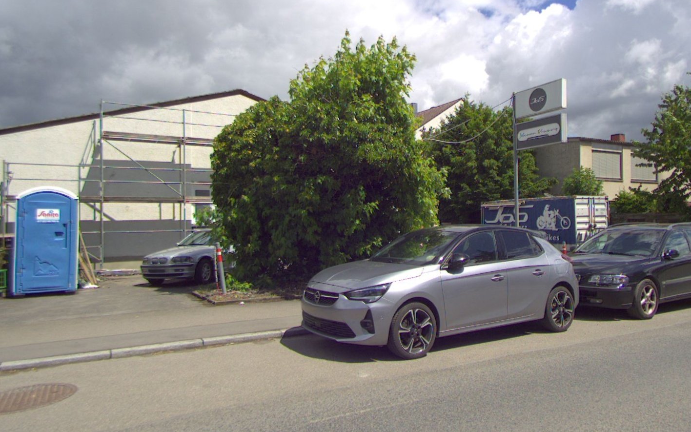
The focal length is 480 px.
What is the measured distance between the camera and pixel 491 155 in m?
29.3

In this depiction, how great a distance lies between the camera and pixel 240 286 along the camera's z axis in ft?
29.7

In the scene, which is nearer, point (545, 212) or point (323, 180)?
point (323, 180)

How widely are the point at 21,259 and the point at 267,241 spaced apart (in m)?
5.02

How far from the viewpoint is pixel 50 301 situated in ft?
30.0

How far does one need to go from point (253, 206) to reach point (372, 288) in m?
5.19

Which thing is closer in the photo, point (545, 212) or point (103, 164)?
point (103, 164)

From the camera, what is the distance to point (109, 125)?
16567 mm

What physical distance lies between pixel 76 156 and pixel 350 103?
1154 cm

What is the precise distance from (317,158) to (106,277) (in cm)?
856

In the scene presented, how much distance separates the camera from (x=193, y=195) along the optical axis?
16976 mm

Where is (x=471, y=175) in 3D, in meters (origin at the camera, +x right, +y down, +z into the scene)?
(7.60, -2.34, 28.67)

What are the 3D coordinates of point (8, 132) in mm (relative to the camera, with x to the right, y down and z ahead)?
(-10426, -2504, 15215)

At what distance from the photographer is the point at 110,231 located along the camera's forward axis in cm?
1658

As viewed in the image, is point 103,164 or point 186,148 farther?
point 186,148

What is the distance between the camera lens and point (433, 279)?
18.0 ft

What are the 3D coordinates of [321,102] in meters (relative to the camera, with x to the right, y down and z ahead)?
(-0.43, -2.01, 8.84)

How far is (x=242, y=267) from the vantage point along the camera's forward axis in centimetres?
979

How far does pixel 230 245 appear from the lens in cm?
1029

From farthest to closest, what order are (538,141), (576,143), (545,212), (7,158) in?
(576,143), (545,212), (7,158), (538,141)

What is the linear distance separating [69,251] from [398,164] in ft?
24.1

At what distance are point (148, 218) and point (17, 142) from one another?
4406mm

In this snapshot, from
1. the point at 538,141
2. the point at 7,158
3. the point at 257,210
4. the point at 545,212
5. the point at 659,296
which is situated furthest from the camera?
the point at 545,212
